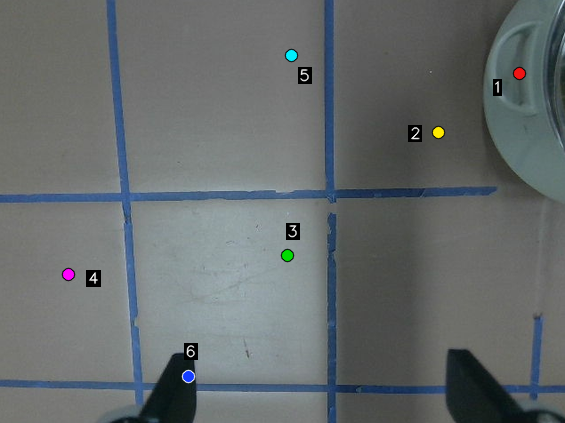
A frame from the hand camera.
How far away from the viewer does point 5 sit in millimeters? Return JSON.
{"estimate_mm": 449}
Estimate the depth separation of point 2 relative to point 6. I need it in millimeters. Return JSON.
{"estimate_mm": 315}
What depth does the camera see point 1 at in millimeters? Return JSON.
{"estimate_mm": 336}
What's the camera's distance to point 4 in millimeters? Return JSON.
{"estimate_mm": 499}
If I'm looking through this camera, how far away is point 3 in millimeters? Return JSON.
{"estimate_mm": 479}
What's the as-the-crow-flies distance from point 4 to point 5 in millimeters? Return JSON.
{"estimate_mm": 367}
